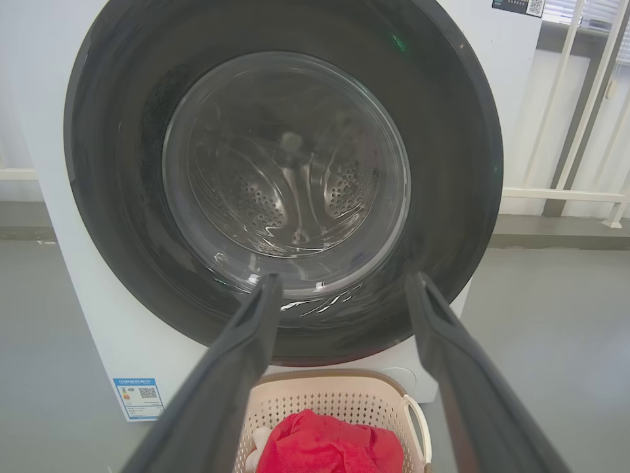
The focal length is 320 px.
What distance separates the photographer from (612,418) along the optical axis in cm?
59.1

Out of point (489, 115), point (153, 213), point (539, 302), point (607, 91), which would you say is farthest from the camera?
point (607, 91)

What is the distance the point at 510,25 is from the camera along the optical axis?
356 mm

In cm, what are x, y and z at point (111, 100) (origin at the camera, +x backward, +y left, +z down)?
(-35.1, 21.0, -14.0)

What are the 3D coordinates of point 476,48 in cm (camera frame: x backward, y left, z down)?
(-36.6, -19.2, -22.3)

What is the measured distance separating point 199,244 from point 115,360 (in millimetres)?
254

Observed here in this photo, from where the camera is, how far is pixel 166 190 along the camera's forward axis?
0.429m

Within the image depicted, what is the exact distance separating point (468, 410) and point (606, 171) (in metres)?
2.048

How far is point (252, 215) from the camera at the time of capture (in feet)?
1.582

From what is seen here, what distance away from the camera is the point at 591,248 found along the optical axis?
1399 millimetres

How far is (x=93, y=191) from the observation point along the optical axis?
373 millimetres

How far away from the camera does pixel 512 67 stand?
37.5 centimetres

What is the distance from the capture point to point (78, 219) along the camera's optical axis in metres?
0.427

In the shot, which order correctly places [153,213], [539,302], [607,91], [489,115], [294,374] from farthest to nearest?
[607,91]
[539,302]
[294,374]
[153,213]
[489,115]

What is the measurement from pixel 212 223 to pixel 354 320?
0.827ft

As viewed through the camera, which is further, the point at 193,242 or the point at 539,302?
the point at 539,302

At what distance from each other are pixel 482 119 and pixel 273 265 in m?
0.341

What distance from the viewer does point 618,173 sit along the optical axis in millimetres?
1463

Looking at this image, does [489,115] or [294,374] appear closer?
[489,115]

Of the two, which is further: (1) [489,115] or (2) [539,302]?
(2) [539,302]

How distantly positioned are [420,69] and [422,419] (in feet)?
1.529

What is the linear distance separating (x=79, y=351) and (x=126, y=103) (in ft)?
2.306

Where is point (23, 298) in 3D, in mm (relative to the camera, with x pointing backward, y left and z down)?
(-974, 852, 183)
